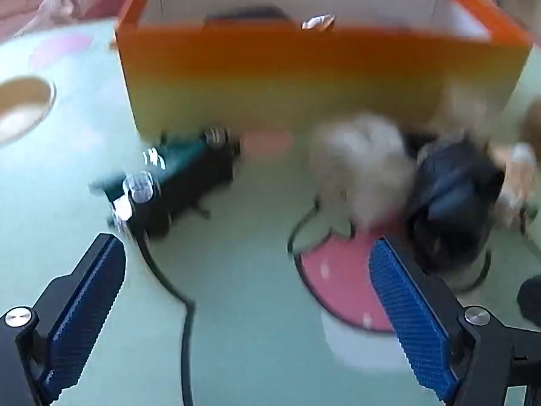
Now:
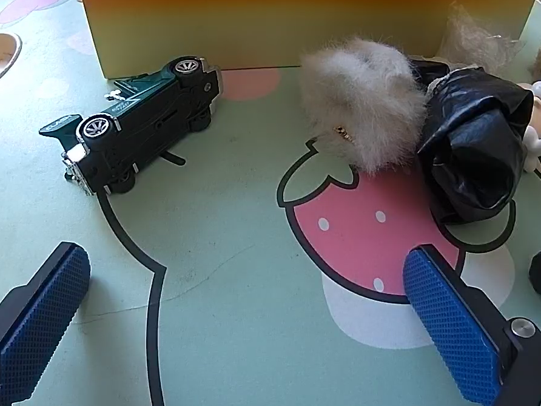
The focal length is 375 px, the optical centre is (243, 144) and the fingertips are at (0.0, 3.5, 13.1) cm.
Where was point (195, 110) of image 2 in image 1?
[221, 171]
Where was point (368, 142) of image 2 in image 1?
[364, 205]
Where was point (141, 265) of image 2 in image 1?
[175, 299]
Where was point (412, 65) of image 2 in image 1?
[404, 141]
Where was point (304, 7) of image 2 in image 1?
[314, 82]
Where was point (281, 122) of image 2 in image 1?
[292, 181]
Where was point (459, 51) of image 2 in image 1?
[450, 119]
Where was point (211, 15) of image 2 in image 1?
[233, 88]
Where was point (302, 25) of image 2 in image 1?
[314, 94]
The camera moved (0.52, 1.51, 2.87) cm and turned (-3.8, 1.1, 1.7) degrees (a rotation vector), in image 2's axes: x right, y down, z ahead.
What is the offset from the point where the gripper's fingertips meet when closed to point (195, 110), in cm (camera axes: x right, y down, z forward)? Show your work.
Match in image 1: (221, 171)
Lens distortion: small
Corrected for the turn = (221, 171) rotated by (3.8, -1.1, -1.7) degrees = (214, 147)
Disparity in y = 147 − 110 = 37 px
Pixels from centre = 147 − 144 = 3 px
Depth = (focal length × move down − pixels from centre × move ahead) / disparity = (375 × 1.51 − 3 × 2.87) / 37 = (566.25 − 8.61) / 37 = 557.64 / 37 = 15.1 cm
Right of the camera = (x − centre x) × depth / focal length = (195 − 243) × 15.1 / 375 = -1.9 cm
Down from the camera = (y − centre y) × depth / focal length = (110 − 144) × 15.1 / 375 = -1.4 cm
Offset = (right, down, depth) − fingertips = (-1.9, -1.4, 15.1) − (0.0, 3.5, 13.1) = (-1.9, -4.9, 2.0) cm
Would closing now pinch that exact spot? no
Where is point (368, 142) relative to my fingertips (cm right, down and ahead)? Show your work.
Match in image 1: (364, 205)
Lens distortion: too large to triangulate
Depth by eye ≈ 12.0 cm
Right of the camera ≈ 4.2 cm
Down from the camera ≈ 0.0 cm
Offset = (right, down, depth) − fingertips = (4.2, 0.0, 12.0) − (0.0, 3.5, 13.1) = (4.2, -3.5, -1.1) cm
Would closing now pinch that exact spot? no
